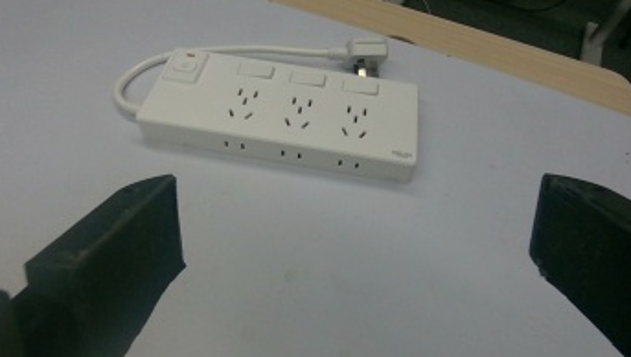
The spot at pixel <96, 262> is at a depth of 6.4 centimetres.
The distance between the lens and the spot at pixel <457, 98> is 36.3 centimetres.
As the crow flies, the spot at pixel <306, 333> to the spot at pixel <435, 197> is 13.7 centimetres.
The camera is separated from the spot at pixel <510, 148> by 33.4 centimetres.
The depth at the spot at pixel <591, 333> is 25.2 centimetres.
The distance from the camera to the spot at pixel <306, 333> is 24.3 centimetres.
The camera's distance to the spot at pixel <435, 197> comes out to 30.2 centimetres.
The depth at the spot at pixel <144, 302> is 7.8 centimetres.
